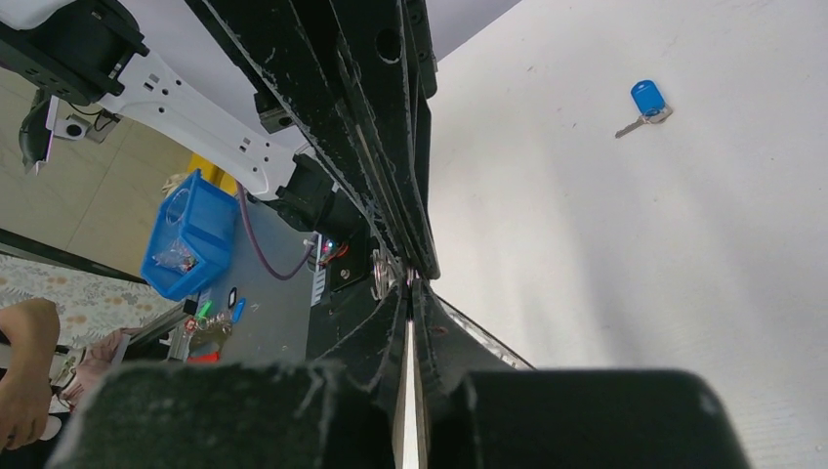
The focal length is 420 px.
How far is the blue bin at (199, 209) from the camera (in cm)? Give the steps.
Physical size ≈ 25.8 cm
Edges: (175, 300), (210, 184)
Size in pixels = √((210 − 175)² + (300 − 184)²) = 121 px
Distance from the camera = focal length × physical size ÷ size in pixels = 420 × 25.8 ÷ 121 = 89.6 cm
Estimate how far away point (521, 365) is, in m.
0.375
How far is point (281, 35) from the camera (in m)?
0.118
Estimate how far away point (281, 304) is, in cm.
67.5
